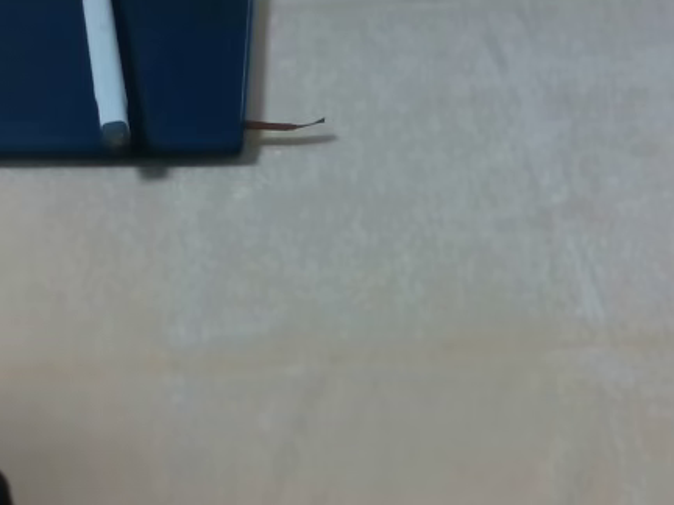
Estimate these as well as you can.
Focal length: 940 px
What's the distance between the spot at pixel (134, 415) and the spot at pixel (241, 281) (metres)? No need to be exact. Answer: 0.09
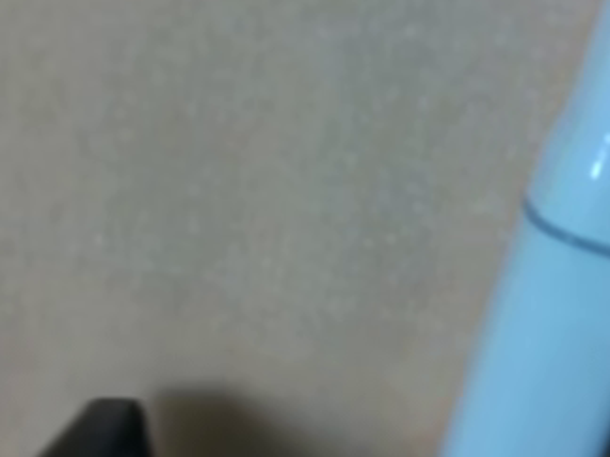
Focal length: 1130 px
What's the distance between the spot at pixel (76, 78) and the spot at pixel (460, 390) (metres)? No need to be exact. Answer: 0.05
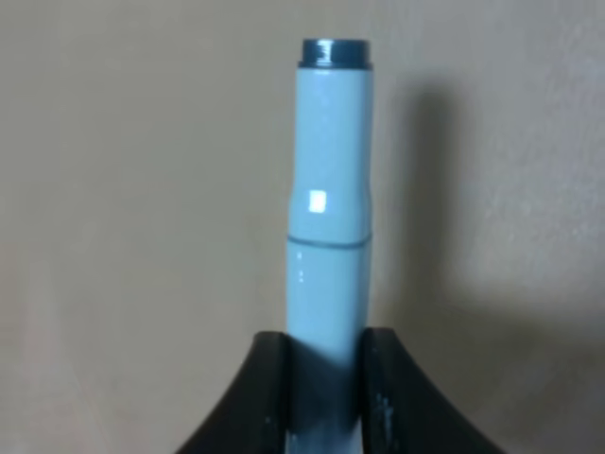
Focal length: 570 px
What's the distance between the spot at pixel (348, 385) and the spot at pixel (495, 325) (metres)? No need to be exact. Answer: 0.07
